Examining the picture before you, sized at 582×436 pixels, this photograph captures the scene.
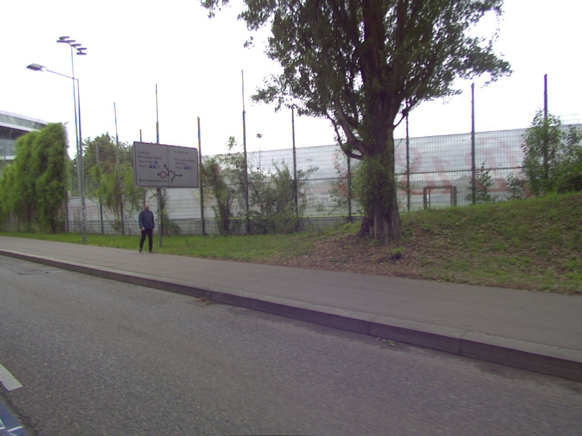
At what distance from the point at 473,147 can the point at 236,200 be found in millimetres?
10773

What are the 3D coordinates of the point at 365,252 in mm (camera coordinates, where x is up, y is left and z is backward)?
(-853, -1894, -9381)

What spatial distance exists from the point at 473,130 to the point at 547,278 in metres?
9.93

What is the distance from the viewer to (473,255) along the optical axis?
8.35 m

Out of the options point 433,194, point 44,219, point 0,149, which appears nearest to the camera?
point 433,194

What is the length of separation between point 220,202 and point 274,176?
302 cm

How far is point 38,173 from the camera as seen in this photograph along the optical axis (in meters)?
26.6

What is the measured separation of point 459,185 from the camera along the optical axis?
15.5 m

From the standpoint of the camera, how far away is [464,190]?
15.4 metres

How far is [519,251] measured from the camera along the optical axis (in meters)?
8.26

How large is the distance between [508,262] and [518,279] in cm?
137

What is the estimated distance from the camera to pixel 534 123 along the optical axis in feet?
44.7

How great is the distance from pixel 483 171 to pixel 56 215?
28.6 metres

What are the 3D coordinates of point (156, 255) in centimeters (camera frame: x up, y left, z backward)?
(-124, 453, -1205)

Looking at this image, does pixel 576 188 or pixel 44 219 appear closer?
pixel 576 188

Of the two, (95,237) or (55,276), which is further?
(95,237)

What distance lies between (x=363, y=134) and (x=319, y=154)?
23.0 feet

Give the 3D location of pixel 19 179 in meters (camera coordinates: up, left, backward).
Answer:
(3.14, 22.74, -29.34)

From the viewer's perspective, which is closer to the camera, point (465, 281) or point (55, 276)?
point (465, 281)

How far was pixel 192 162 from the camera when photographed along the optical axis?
16.1m

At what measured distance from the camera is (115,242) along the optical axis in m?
16.7

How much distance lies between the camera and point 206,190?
18518mm

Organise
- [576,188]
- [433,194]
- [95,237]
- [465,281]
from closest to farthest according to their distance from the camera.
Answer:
[465,281] → [576,188] → [433,194] → [95,237]
